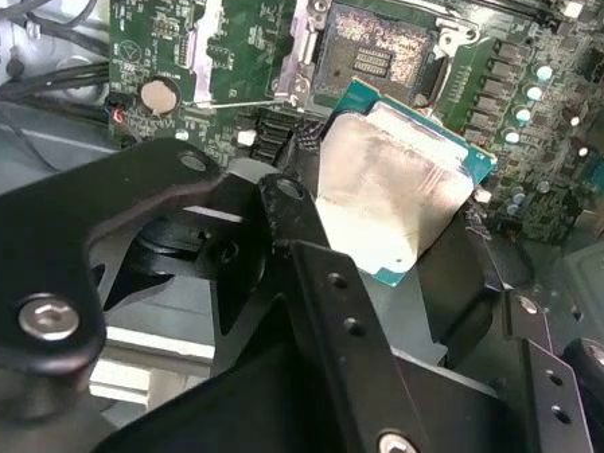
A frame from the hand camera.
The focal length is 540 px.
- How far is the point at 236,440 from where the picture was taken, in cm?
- 6.3 centimetres.
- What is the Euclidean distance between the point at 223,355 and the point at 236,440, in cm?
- 4.0 centimetres.
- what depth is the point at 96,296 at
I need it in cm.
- 6.9 centimetres.
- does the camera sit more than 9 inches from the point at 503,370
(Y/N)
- N.
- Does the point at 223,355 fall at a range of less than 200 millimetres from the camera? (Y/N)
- Y.
